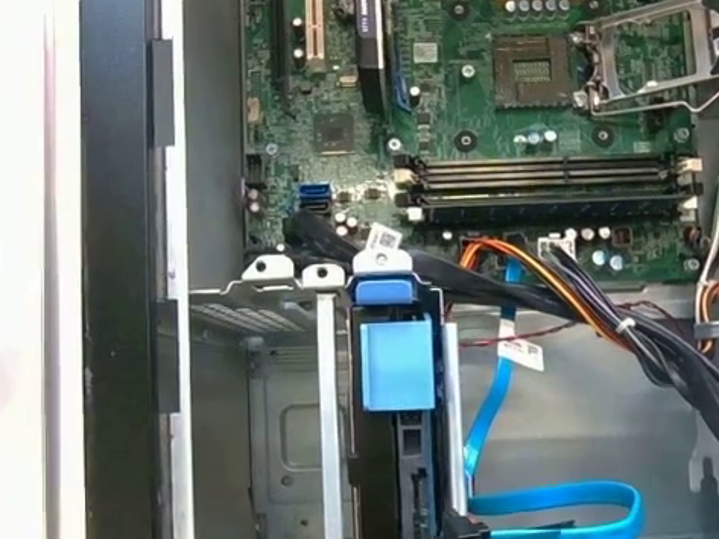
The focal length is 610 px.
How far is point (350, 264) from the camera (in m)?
0.263
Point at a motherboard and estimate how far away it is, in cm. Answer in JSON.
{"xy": [420, 107], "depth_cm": 33.0}
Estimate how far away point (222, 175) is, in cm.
28.6
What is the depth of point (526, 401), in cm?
34.0
